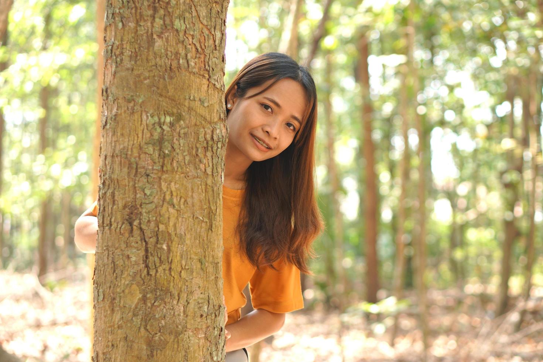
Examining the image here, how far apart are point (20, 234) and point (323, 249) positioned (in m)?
13.6

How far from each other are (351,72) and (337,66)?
110 centimetres

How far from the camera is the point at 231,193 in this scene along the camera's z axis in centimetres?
176

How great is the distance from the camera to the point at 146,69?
1053mm

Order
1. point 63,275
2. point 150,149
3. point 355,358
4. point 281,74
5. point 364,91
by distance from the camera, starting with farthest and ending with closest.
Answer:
point 63,275, point 364,91, point 355,358, point 281,74, point 150,149

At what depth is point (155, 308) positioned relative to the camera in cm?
105

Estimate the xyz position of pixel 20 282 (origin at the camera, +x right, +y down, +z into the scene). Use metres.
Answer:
(-4.93, 1.99, 9.44)

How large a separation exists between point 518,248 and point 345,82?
20.2ft

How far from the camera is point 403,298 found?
8.82 m

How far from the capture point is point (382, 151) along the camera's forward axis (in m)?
12.1

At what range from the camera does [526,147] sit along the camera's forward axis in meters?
6.66

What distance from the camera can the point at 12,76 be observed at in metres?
4.12

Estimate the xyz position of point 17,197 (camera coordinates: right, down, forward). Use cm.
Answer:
(-305, 20, 577)

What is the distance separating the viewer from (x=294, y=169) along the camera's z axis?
194 centimetres

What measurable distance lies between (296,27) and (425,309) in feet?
12.1

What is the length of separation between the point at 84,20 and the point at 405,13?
225 inches

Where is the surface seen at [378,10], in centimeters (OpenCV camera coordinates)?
(103, -163, 461)

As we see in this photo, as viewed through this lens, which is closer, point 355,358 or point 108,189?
point 108,189

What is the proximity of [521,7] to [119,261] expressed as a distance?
588 centimetres

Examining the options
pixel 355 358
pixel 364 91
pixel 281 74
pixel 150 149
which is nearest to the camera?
pixel 150 149

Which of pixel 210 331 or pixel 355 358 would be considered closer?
pixel 210 331

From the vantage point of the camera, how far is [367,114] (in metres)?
8.79

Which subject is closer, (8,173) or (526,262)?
(526,262)
